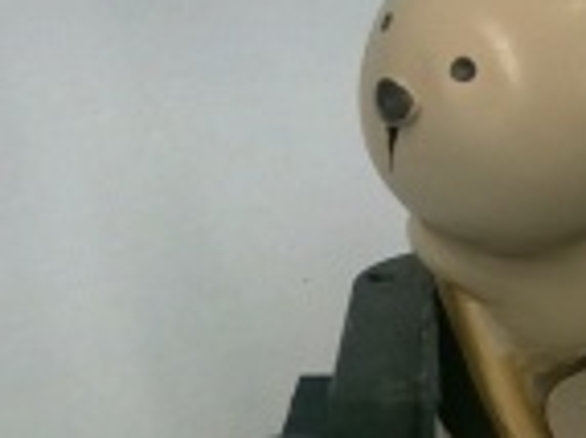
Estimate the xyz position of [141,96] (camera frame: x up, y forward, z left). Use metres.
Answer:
(0.025, 0.193, 0.030)

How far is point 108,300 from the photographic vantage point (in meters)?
0.173

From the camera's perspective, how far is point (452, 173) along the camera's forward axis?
0.211ft

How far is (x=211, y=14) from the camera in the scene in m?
0.200

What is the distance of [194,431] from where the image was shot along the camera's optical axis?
0.159 meters

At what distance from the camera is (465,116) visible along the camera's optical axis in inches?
2.44

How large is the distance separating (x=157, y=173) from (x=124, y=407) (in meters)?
0.047

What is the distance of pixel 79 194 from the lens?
0.604 feet

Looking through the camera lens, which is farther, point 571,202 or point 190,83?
point 190,83

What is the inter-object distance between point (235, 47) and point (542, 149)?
0.463ft

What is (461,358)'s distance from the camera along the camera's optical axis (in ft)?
0.285

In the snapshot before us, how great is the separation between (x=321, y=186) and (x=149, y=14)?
0.188ft

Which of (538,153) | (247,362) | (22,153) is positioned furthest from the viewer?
(22,153)

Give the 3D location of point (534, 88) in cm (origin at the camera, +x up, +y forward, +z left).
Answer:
(0.9, 5.9, -1.6)

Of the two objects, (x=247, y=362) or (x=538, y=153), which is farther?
(x=247, y=362)

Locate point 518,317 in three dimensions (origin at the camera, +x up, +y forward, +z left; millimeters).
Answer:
(-9, 78, -20)

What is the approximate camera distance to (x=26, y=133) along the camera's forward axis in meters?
0.193

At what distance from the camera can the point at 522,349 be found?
0.080 m

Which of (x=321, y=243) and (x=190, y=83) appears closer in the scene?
(x=321, y=243)

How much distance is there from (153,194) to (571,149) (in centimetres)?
13.0

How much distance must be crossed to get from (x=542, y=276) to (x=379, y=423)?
1.9cm

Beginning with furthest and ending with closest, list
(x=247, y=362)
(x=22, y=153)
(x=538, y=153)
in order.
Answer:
(x=22, y=153) → (x=247, y=362) → (x=538, y=153)
